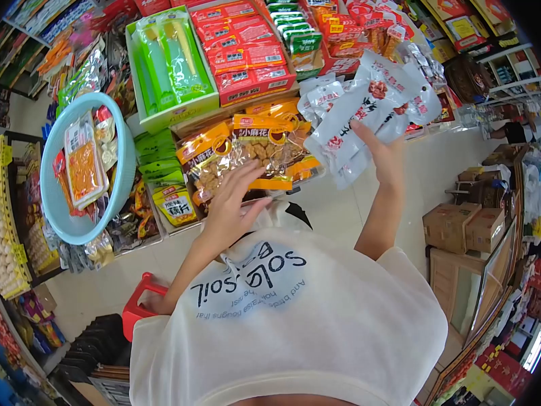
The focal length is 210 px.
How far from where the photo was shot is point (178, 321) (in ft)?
0.725

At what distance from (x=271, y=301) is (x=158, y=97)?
15.53 inches

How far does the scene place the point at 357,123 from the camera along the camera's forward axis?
280 millimetres

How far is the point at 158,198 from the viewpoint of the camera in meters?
0.445

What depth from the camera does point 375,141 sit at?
0.873 feet

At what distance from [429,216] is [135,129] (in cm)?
228.6

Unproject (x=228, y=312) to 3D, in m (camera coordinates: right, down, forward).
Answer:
(-0.047, 0.125, 0.213)

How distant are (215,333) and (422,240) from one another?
7.600ft

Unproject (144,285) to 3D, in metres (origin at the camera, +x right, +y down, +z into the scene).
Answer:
(-0.948, 0.622, 1.281)

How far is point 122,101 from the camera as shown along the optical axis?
15.14 inches

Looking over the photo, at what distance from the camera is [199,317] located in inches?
8.43

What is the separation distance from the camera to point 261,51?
32.5 centimetres

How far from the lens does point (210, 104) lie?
1.121 ft

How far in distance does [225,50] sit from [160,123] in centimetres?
18.6

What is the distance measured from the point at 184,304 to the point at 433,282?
253.2cm

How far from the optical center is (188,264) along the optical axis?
34.4 centimetres

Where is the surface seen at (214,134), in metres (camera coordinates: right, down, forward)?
(-0.118, -0.148, 0.419)

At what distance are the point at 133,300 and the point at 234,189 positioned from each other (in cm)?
144.6
